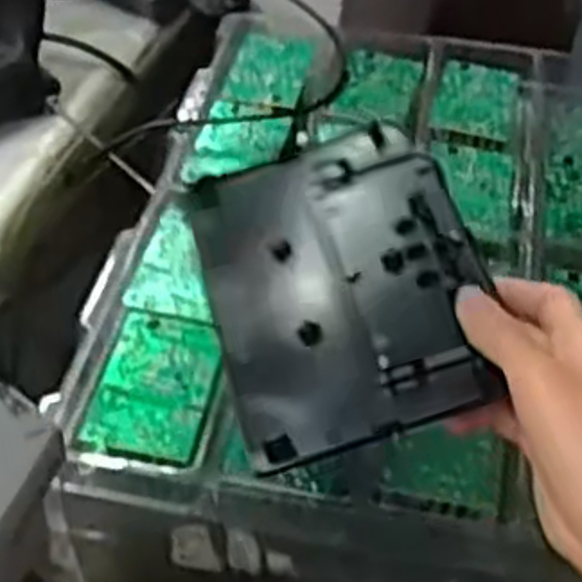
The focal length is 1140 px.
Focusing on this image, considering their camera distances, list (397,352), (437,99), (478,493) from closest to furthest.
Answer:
(397,352), (478,493), (437,99)

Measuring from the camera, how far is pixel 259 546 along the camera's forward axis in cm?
60.6

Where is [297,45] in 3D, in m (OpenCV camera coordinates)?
(0.005, -0.199, 0.918)

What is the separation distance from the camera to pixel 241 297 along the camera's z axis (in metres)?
0.589

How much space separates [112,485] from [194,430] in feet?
0.173

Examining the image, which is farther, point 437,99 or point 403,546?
point 437,99

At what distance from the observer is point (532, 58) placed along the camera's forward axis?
35.34 inches

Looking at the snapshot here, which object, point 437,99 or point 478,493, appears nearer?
point 478,493

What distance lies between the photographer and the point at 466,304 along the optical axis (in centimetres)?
53.3

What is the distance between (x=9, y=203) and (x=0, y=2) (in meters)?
0.147

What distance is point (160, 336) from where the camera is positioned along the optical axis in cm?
67.2

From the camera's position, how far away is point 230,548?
0.609 metres

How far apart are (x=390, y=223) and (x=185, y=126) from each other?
11.34 inches

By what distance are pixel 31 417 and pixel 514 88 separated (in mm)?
540

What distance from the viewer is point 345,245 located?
580 mm

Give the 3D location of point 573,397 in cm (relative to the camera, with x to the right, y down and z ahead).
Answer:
(12.0, 4.5, 48.0)

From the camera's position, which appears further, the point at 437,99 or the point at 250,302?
the point at 437,99

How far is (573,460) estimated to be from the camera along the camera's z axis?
47.0 cm

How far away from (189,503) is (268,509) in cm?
4.3

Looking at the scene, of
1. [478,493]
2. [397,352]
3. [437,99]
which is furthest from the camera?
[437,99]

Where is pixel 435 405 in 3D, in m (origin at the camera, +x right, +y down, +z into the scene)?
(0.068, 0.053, 0.531)

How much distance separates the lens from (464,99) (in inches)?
33.99

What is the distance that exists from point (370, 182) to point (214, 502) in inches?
7.38
